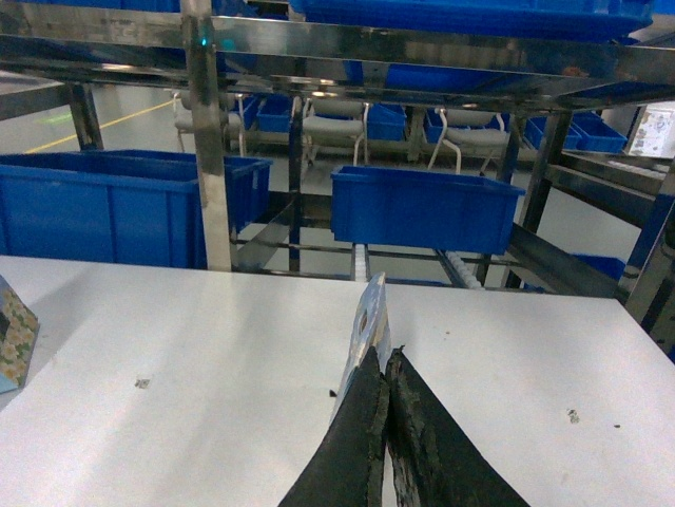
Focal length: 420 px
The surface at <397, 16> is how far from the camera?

49.2 cm

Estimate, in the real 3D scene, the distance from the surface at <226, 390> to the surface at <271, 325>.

11.9 cm

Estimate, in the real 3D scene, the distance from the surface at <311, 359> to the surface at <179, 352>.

15.7 cm

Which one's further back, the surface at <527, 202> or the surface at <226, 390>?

The surface at <527, 202>

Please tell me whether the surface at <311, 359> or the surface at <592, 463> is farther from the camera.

The surface at <311, 359>

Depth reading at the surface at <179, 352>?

50.2 cm

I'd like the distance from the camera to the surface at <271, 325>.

55.6 cm

